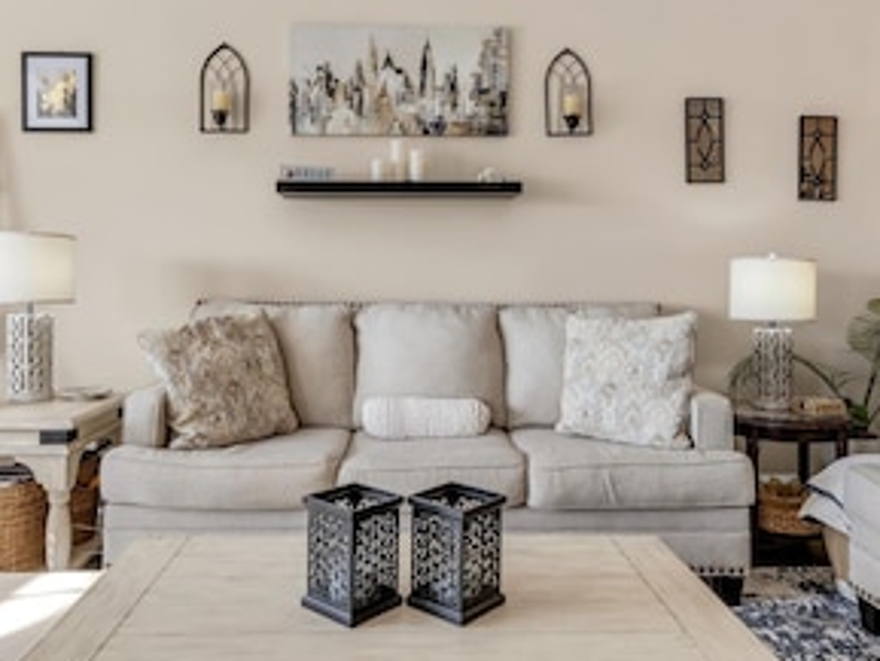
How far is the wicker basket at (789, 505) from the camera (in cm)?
331.6
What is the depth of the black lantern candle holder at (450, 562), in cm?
152.1
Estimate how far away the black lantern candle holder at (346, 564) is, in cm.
151.8
